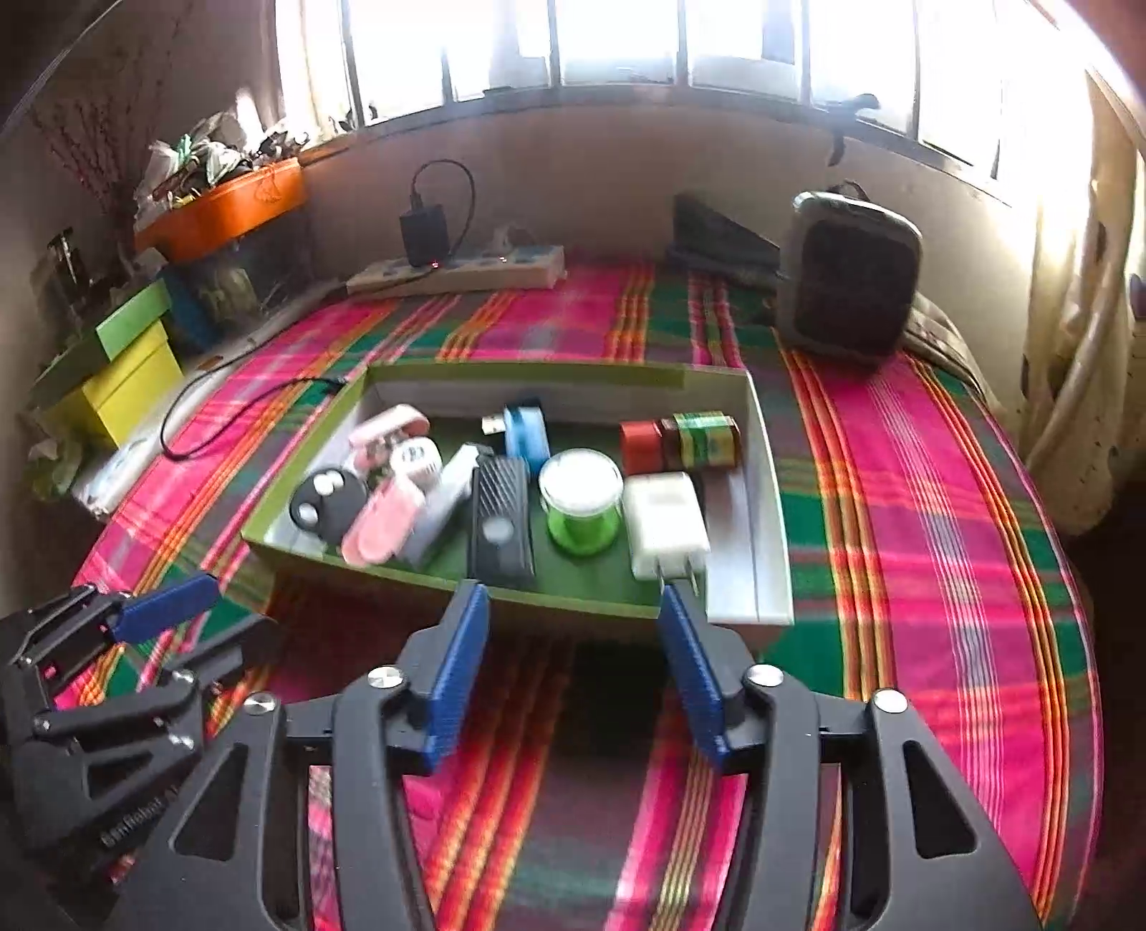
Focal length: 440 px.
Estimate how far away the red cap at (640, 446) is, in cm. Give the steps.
Actual size ≈ 2.5 cm
Edge pixels: (638, 421), (643, 473)
Apparent size = √((643 - 638)² + (473 - 421)²) = 52 px
Distance from the camera = focal length · actual size / apparent size = 440 · 2.5 / 52 = 21.2 cm
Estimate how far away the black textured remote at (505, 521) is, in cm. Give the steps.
Actual size ≈ 2.4 cm
Edge pixels: (471, 521), (528, 521)
Apparent size = 528 - 471 = 57 px
Distance from the camera = focal length · actual size / apparent size = 440 · 2.4 / 57 = 18.5 cm
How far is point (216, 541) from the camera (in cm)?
21.2
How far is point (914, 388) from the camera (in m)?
0.279
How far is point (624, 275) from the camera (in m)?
0.430
